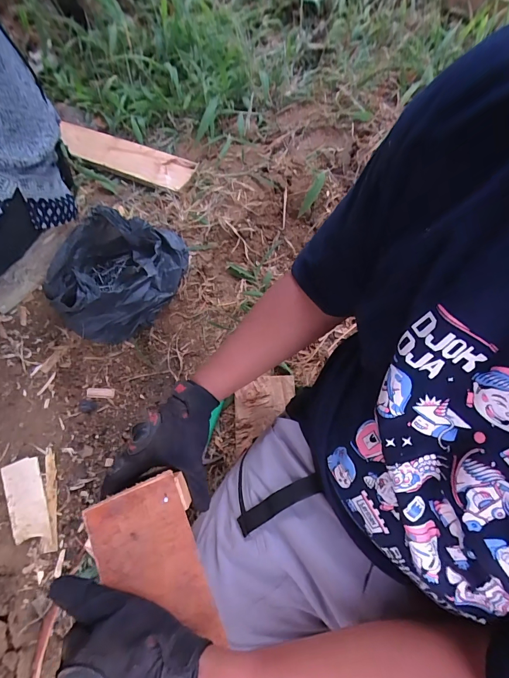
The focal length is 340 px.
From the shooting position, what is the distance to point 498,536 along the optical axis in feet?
0.748

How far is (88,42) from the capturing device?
3.966ft

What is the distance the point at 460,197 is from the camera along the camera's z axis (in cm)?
21.8

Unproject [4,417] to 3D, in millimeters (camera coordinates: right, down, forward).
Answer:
(-465, 145, 640)

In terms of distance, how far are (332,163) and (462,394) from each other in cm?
67.6

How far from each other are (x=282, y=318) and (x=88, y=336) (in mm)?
439

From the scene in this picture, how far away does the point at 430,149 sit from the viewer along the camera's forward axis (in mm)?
224

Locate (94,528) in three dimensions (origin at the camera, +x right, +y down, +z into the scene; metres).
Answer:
(-0.158, 0.188, 0.341)

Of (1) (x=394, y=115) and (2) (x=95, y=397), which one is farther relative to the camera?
(1) (x=394, y=115)

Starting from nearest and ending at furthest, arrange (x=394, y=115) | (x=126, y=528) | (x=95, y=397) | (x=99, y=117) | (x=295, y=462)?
1. (x=126, y=528)
2. (x=295, y=462)
3. (x=95, y=397)
4. (x=394, y=115)
5. (x=99, y=117)

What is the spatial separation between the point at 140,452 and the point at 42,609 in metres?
0.379

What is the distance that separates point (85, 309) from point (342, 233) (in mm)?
478

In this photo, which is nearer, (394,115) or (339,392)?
(339,392)

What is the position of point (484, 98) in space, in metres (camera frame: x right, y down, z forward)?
(0.134, -0.140, 0.200)

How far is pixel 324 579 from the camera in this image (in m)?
0.386

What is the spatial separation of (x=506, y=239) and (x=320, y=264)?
0.216 m

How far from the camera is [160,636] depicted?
0.940 ft

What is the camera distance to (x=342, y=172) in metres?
0.757

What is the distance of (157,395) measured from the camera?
2.248 ft

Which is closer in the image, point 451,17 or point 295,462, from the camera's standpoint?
point 295,462

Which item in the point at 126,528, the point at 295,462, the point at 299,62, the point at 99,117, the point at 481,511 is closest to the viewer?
the point at 481,511

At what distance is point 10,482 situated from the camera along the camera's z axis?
593mm

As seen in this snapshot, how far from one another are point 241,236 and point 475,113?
58.2cm
